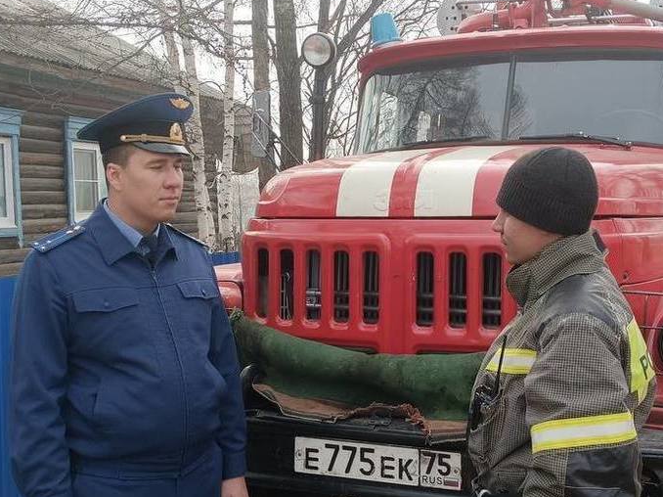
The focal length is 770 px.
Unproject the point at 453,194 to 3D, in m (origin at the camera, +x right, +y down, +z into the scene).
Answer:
(0.48, -0.21, 3.03)

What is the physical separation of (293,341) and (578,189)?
1662 mm

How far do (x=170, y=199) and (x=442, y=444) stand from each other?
4.38 ft

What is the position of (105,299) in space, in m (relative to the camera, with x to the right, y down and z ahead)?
(-0.68, 0.15, 2.32)

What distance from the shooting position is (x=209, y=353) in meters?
2.70

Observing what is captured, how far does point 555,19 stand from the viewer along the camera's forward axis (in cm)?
496

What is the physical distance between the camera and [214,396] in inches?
98.5

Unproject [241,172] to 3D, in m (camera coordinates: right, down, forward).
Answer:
(-1.59, -1.34, 13.54)

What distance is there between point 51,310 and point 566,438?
57.9 inches

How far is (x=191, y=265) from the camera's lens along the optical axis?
262cm

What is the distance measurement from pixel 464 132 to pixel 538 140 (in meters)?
0.43

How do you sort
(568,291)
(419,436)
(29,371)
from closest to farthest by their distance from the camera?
1. (568,291)
2. (29,371)
3. (419,436)

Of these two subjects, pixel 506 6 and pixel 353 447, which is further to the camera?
pixel 506 6

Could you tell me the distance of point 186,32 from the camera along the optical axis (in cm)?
792

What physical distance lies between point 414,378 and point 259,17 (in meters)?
7.98

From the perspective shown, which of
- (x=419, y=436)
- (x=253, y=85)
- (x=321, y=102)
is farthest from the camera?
(x=253, y=85)

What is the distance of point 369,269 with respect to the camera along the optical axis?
3.17 meters

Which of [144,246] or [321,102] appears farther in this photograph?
[321,102]

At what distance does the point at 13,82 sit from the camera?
10.7 metres

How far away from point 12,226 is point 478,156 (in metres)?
9.11

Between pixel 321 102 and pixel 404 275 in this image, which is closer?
pixel 404 275

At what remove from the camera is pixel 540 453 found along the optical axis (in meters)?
1.70

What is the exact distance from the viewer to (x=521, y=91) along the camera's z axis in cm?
404
